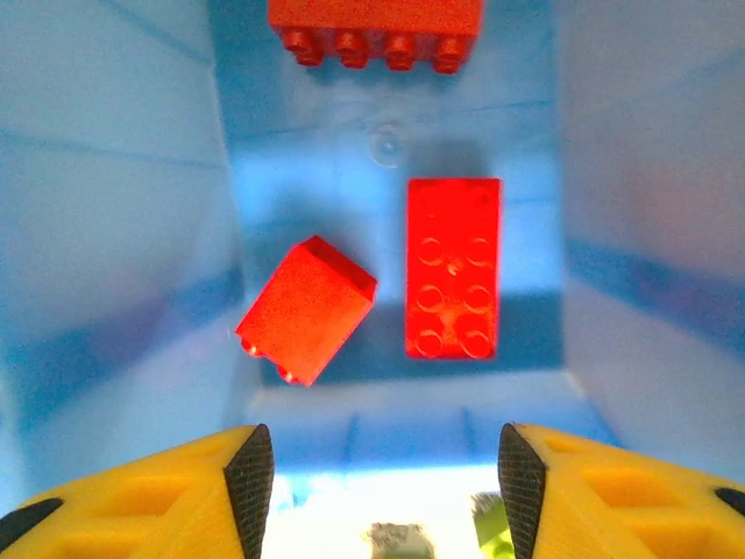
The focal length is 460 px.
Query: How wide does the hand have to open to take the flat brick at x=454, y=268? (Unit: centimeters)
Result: I'd put it at 3.1 cm.
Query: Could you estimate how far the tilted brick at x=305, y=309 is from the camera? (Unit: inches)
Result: I'd estimate 5.9 in.
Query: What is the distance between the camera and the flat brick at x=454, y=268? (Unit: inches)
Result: It's roughly 6.1 in from the lens.
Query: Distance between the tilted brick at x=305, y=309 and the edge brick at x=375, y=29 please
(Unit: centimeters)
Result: ~8.9 cm
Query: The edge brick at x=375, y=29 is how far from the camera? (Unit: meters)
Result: Approximately 0.135 m.
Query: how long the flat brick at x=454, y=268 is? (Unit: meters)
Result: I'd guess 0.061 m.
